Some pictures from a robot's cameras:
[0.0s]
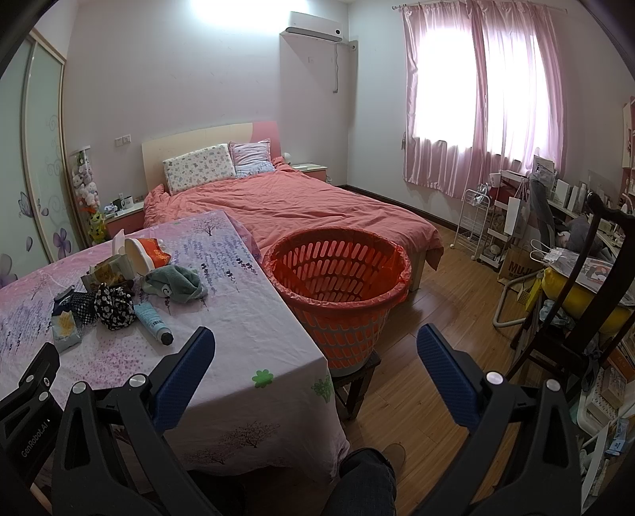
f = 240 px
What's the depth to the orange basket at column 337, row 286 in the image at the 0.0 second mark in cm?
approximately 63 cm
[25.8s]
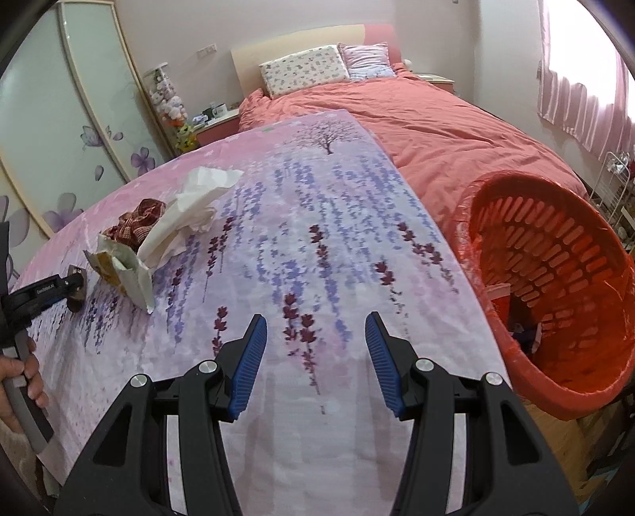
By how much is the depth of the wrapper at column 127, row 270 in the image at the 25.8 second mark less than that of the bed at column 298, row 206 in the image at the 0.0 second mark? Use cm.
132 cm
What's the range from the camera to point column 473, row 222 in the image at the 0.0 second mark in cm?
approximately 204 cm
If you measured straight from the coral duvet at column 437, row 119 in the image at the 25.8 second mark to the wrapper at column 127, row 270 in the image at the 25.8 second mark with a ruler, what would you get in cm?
approximately 124 cm
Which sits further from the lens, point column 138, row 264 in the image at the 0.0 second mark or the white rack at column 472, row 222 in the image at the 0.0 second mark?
the white rack at column 472, row 222 in the image at the 0.0 second mark
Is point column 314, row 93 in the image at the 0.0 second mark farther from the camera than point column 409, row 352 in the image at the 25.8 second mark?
yes
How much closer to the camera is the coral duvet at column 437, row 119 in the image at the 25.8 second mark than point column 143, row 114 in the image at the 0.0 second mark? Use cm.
68 cm
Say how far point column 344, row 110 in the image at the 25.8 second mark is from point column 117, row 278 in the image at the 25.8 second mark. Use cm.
approximately 43 cm
